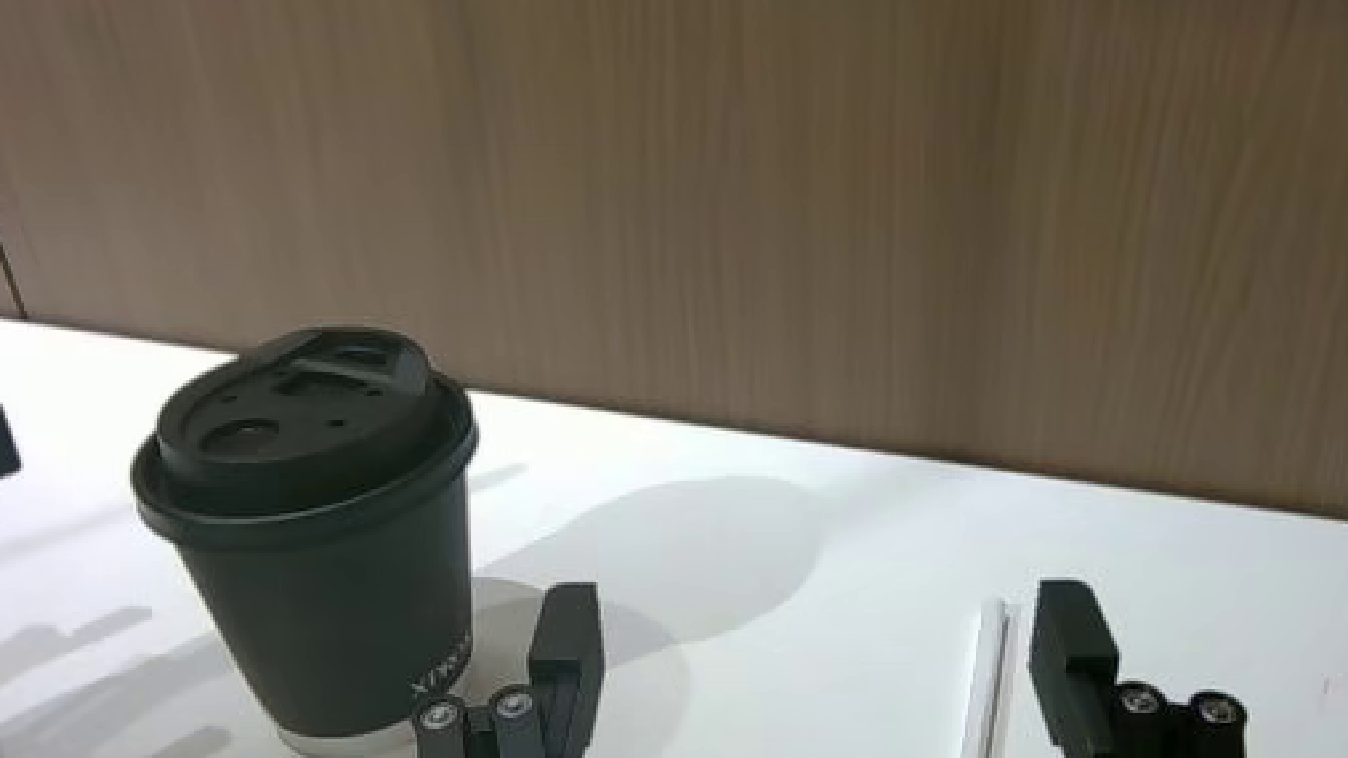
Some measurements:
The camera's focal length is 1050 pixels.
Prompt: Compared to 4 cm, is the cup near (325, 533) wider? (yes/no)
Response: yes

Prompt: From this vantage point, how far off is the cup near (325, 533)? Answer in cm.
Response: That's 25.7 cm.

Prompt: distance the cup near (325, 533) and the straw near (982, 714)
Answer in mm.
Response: Approximately 199 mm.

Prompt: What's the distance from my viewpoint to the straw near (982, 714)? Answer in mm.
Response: Its depth is about 323 mm.

